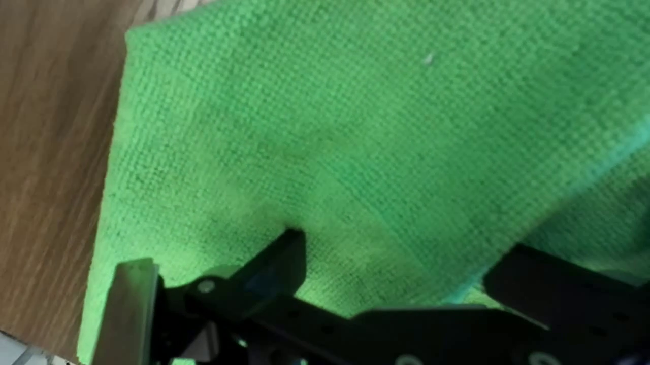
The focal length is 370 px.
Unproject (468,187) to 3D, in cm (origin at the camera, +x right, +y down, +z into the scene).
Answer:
(4.5, 0.1, 11.9)

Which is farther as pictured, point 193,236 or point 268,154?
point 193,236

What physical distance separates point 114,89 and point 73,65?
1.5cm

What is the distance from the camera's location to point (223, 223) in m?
0.143

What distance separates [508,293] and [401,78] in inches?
3.04

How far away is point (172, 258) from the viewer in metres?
0.152

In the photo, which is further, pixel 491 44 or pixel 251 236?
pixel 251 236

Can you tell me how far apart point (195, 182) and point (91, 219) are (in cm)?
5.8

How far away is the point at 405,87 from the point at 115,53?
9.5 cm

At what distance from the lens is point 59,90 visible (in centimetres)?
13.1

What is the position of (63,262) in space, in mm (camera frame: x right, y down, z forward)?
(-120, 36, 170)

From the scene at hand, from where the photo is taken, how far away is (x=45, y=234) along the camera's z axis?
16.3 centimetres

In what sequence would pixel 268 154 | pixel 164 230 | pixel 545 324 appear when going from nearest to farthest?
pixel 545 324
pixel 268 154
pixel 164 230

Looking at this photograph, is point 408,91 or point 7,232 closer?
point 408,91

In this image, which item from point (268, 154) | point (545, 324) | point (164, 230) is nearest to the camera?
point (545, 324)

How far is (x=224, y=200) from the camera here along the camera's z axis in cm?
13.8

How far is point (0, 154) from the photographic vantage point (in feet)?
0.480

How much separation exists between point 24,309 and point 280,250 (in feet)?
0.510

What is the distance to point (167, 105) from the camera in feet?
0.407

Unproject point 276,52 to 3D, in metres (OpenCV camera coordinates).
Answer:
(-0.015, -0.040, 0.112)

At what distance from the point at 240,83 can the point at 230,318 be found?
0.070 m

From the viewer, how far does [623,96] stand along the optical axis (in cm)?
10.0

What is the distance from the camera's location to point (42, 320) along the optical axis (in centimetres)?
19.0
